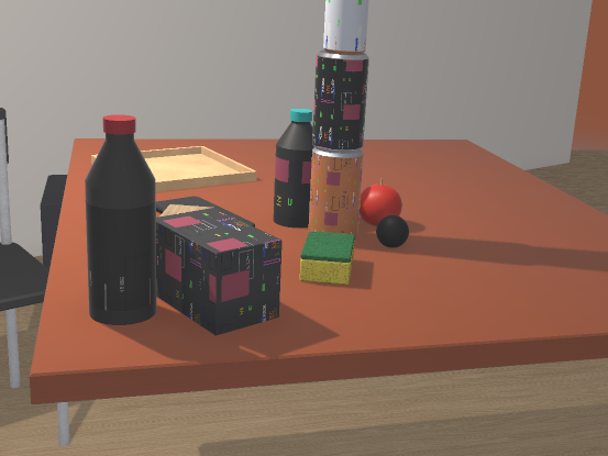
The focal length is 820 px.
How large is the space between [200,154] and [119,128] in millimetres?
728

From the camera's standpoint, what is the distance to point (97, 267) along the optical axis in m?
0.799

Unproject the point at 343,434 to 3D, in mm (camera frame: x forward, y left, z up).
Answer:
(2356, -114, -591)

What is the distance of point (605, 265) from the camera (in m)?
1.034

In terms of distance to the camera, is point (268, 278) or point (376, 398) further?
point (376, 398)

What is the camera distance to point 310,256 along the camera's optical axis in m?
0.928

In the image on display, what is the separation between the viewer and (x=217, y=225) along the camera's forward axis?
84.9 centimetres

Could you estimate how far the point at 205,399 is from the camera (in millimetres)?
2517

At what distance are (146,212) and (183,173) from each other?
22.81 inches

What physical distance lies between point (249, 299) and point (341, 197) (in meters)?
0.273

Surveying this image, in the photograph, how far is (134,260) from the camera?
797 millimetres

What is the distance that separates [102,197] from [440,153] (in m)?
0.968

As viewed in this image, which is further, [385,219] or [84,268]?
[385,219]

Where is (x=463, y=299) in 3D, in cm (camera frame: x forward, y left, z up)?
(90.8, -17.8, -8.0)

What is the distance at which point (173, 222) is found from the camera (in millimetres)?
853

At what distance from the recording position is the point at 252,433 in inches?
92.43

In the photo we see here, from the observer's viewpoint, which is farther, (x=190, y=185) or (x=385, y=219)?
(x=190, y=185)
